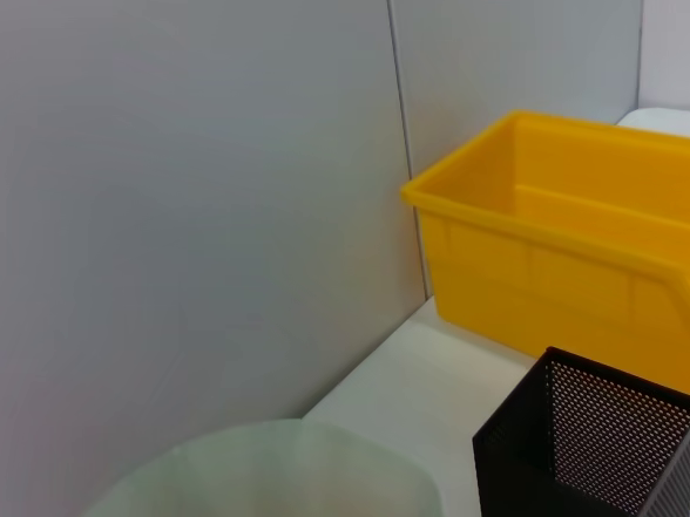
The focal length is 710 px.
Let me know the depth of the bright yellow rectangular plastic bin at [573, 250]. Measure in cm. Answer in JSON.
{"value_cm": 41.6}
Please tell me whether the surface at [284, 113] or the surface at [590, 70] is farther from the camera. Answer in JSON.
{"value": "surface at [590, 70]"}
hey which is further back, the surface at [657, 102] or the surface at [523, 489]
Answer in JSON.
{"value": "surface at [657, 102]"}
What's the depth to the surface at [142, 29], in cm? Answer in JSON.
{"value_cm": 32.8}
